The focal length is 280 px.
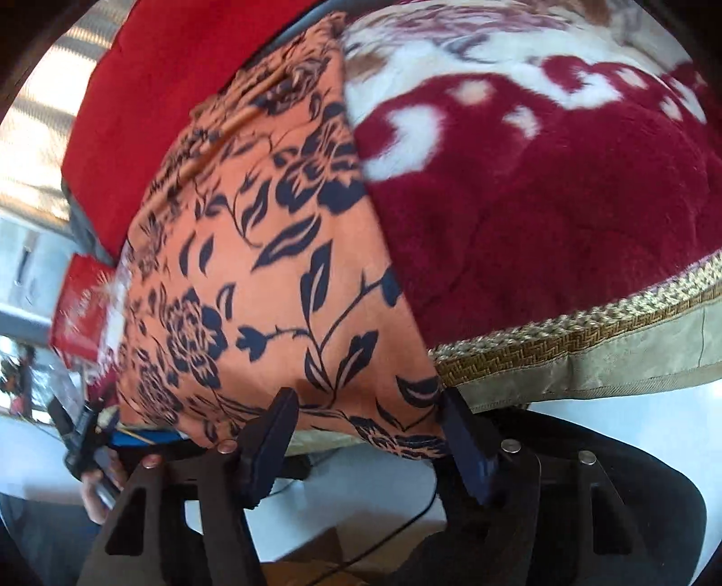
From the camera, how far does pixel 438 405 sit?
10.5 cm

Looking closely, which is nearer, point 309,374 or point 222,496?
point 222,496

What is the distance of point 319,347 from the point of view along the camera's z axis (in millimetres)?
119

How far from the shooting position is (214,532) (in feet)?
0.135

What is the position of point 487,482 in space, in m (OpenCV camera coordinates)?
(0.034, 0.047, 0.062)

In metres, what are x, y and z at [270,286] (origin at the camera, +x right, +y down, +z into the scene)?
(-0.046, -0.014, 0.129)

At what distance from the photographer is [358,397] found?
0.389ft

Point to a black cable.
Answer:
(388, 537)

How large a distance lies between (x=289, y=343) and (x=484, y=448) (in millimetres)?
93

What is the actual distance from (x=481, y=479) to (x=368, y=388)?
6.1 cm

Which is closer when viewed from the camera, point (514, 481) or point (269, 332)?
point (514, 481)

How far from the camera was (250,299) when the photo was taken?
0.135 meters

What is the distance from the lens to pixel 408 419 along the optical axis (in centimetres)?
11.1

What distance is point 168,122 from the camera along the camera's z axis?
400mm

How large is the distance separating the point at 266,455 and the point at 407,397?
0.058m

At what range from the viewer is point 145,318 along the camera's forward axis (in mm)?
210

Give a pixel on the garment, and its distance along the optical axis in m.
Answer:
(252,279), 0.134 m

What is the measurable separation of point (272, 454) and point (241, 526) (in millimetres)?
34
